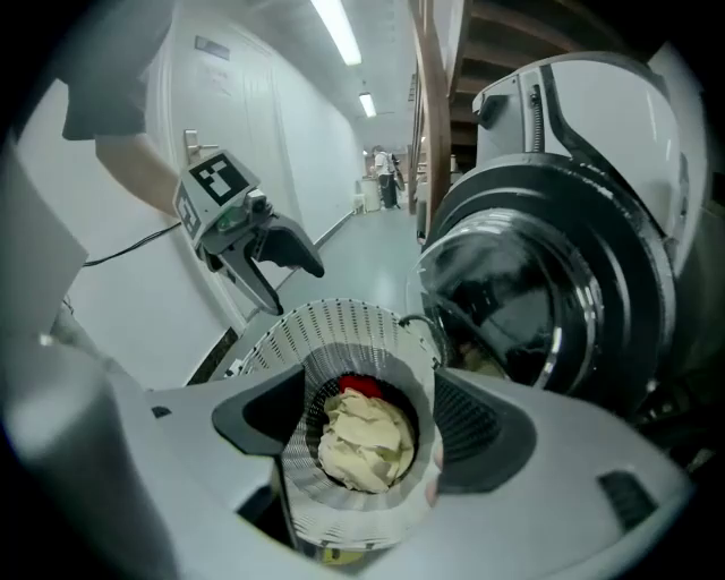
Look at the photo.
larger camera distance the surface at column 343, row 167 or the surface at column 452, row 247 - the surface at column 343, row 167
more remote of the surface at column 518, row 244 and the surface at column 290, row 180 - the surface at column 290, row 180
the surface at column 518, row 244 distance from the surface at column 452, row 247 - 0.3 feet
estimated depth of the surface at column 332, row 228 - 8.2 feet
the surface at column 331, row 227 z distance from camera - 8.0 feet
